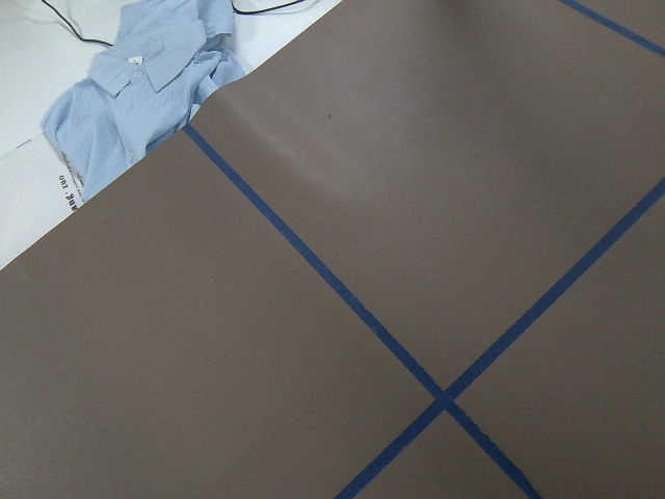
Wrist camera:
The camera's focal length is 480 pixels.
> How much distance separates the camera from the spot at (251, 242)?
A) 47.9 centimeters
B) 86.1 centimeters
A
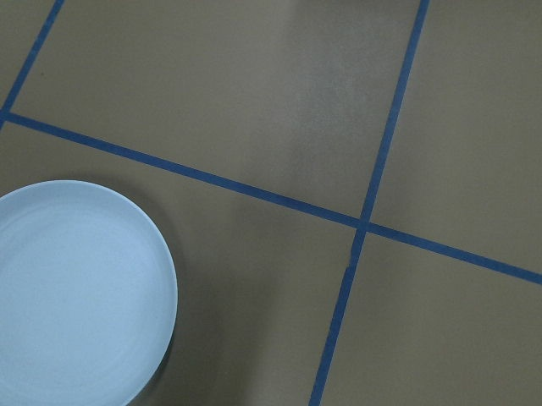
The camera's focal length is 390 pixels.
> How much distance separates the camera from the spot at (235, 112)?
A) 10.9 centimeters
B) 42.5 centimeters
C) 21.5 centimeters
B
